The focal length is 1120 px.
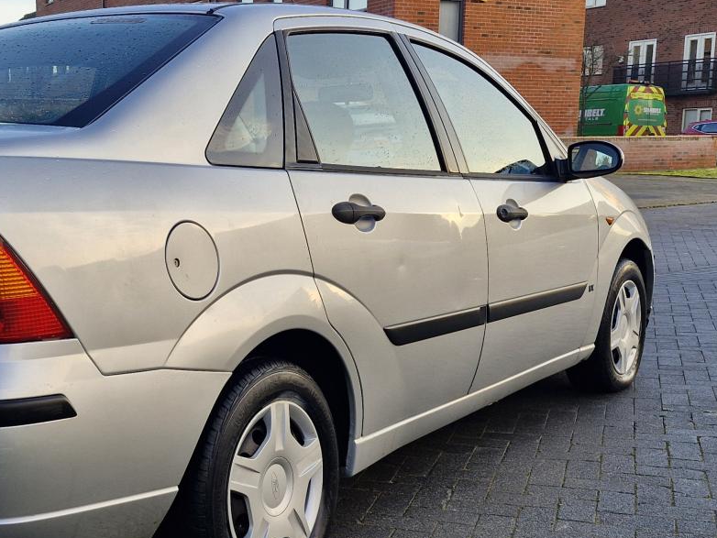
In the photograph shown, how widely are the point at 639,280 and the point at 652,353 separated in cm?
117

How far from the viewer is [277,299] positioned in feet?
10.00

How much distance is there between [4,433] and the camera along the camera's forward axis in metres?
2.33

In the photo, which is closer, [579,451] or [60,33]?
[60,33]

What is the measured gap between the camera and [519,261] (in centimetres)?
451

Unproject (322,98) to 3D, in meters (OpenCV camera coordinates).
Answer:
(-0.12, -0.54, 3.61)

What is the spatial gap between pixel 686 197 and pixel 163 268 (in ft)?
64.9

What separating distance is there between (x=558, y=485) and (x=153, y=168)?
95.7 inches

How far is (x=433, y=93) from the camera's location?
426 cm

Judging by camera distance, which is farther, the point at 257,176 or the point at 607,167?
the point at 607,167

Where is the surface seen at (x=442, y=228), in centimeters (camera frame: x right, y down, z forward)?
(28, -13, 392)

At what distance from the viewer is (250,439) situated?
3075 mm

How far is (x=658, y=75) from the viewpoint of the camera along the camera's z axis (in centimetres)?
5360

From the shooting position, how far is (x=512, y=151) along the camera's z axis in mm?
4737

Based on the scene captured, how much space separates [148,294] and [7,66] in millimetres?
1113

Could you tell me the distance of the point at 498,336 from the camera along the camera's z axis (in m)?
4.38

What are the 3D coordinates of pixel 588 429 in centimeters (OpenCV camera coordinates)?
(106, 75, 535)

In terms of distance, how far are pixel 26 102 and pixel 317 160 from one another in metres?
0.90

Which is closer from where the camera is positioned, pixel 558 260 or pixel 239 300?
pixel 239 300

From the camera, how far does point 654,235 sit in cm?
1482

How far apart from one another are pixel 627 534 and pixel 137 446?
206 cm

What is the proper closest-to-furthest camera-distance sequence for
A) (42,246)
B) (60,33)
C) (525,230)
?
(42,246) < (60,33) < (525,230)

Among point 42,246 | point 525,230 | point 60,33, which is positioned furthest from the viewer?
point 525,230
